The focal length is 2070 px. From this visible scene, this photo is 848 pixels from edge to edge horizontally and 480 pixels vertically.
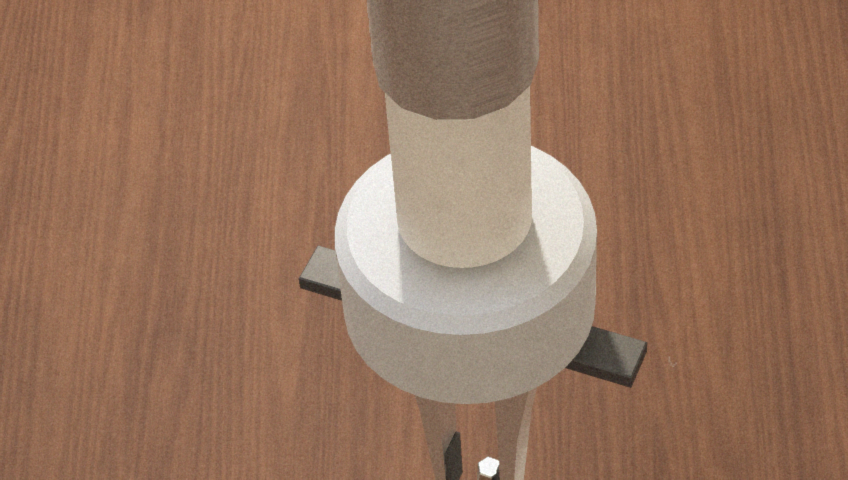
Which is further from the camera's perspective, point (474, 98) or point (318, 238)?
point (318, 238)

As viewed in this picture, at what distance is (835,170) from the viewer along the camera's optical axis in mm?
985

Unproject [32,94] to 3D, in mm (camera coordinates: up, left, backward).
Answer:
(70, 189, -997)

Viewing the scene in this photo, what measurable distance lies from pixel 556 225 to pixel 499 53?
0.092 metres

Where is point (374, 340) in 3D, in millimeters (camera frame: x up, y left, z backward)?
(-30, 15, -622)

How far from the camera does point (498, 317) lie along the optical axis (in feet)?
1.968

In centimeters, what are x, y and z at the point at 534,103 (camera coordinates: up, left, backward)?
(6.6, -5.3, -99.9)

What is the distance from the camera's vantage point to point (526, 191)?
599 mm

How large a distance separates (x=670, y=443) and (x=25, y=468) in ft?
0.934

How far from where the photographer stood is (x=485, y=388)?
2.036 feet

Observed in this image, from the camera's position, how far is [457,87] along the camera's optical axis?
1.790 ft

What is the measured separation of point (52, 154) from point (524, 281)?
1.414ft

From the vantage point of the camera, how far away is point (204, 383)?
0.927 metres

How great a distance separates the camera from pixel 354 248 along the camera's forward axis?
618 mm

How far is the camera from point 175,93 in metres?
0.998

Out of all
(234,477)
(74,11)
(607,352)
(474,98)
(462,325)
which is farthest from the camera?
(74,11)

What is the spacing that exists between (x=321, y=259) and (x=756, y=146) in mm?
376

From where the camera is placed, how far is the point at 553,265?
2.000 ft

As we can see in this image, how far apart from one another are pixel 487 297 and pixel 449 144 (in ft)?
0.190

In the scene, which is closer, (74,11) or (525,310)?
(525,310)

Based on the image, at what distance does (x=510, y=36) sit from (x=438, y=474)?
23.2 centimetres

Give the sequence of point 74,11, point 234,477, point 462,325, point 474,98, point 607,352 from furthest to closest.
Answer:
point 74,11 → point 234,477 → point 607,352 → point 462,325 → point 474,98

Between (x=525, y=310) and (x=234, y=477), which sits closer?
(x=525, y=310)
